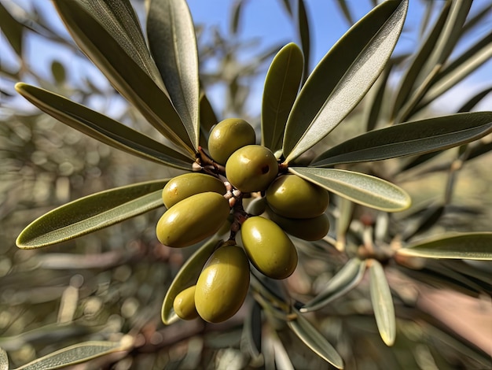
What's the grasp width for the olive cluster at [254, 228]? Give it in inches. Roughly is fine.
2 inches
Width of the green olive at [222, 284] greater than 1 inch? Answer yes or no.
no
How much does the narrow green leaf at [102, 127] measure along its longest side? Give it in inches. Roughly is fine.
2 inches
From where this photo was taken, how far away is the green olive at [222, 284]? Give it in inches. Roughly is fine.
4 inches
